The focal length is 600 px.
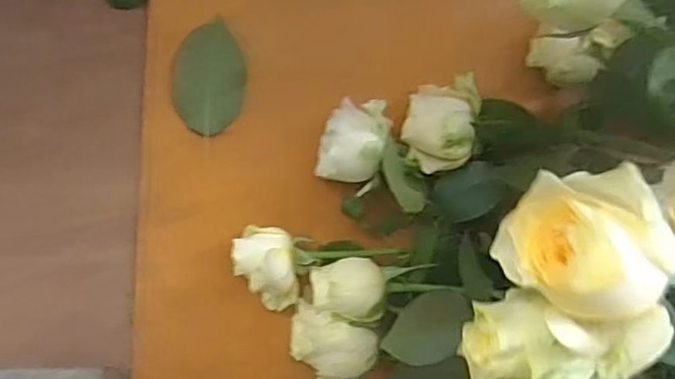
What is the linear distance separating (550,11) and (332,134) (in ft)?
0.428

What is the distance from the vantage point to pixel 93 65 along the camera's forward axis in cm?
34.9

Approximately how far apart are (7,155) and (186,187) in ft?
0.361

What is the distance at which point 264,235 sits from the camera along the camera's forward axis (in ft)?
1.176

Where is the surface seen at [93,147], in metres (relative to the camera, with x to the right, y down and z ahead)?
(-0.152, -0.026, 0.352)

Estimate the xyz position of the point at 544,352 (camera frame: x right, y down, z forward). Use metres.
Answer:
(0.071, 0.058, 0.231)

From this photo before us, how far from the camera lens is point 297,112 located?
387mm

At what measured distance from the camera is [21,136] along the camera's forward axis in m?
0.337

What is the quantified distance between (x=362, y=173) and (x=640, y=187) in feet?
0.571

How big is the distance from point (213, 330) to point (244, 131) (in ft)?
0.420

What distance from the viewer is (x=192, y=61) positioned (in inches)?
14.20

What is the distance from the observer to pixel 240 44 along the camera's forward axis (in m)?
0.372

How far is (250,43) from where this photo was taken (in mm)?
376

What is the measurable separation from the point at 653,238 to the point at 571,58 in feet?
0.702

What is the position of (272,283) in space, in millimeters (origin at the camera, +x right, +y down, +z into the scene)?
(-40, 55, 349)

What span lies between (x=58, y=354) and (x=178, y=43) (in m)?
0.205

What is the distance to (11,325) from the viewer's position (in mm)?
337

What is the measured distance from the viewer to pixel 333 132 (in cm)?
36.5
